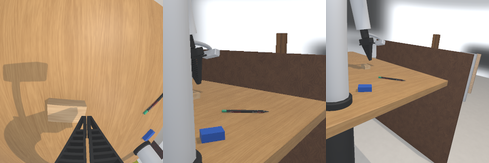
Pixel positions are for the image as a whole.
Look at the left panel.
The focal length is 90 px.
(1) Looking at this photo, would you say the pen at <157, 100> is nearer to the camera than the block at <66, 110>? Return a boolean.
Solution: False
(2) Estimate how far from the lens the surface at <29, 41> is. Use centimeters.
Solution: 10.6 cm.
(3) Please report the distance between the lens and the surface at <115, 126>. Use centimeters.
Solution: 18.7 cm.
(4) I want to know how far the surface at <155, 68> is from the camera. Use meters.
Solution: 0.155 m.
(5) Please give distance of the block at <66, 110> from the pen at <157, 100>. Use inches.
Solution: 8.9 in.
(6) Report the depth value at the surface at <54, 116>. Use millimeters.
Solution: 129 mm.
